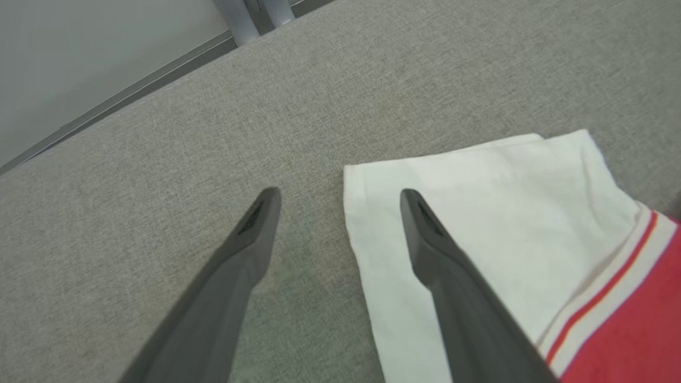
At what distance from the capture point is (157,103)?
0.565 ft

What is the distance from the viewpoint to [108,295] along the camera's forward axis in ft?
0.456

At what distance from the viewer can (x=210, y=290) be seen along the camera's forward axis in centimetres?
6.7

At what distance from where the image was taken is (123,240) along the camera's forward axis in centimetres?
14.5

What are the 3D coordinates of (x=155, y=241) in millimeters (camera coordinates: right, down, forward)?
(-94, 25, 144)

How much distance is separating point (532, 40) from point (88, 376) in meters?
0.294

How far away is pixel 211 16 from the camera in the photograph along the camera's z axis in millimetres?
430

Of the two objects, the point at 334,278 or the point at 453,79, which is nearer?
the point at 334,278

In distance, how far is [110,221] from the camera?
0.487ft

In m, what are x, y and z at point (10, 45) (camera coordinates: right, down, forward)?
(-0.399, -0.176, 0.308)

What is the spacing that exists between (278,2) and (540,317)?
523 millimetres

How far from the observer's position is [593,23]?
6.58 inches

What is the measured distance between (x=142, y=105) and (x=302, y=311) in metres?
0.158

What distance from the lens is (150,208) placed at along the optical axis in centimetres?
14.9

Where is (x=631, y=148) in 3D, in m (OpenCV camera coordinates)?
(0.155, -0.023, 0.151)

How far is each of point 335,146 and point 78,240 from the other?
0.146m

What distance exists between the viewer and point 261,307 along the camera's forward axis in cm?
13.7

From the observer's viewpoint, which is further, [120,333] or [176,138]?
[176,138]

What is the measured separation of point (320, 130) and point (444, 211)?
7.5 cm
